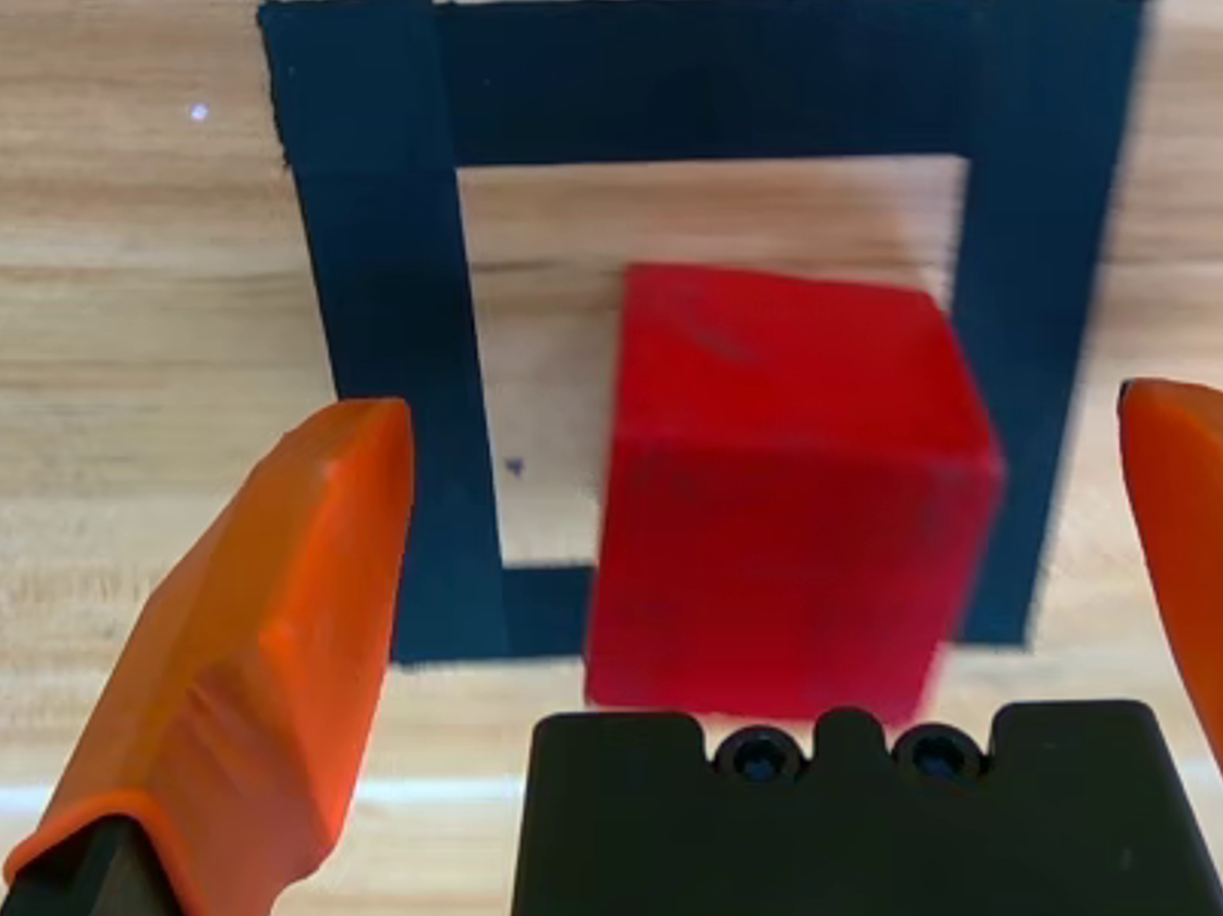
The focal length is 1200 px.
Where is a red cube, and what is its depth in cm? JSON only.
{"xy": [801, 451], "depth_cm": 10.9}
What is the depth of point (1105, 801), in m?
0.061
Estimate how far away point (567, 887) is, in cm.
5.8
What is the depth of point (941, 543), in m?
0.114
